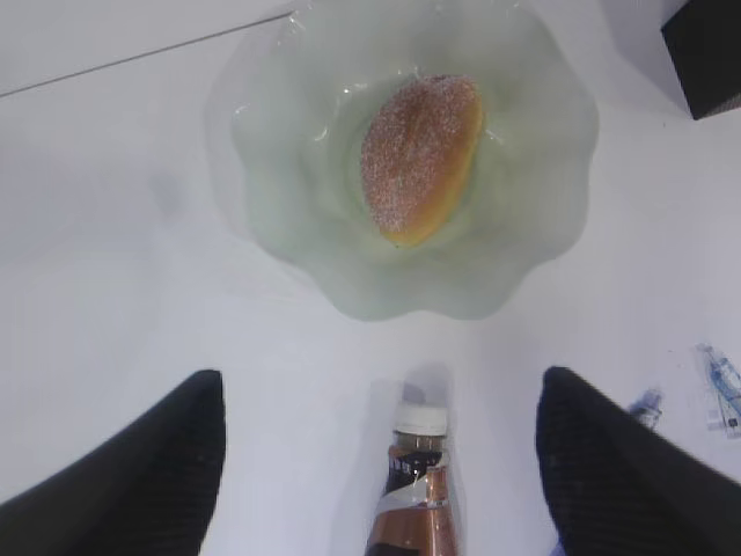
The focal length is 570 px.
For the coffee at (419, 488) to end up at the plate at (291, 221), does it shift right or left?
Left.

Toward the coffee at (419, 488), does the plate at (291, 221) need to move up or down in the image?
Down.

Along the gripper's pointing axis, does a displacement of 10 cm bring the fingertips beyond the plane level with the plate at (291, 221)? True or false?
False.

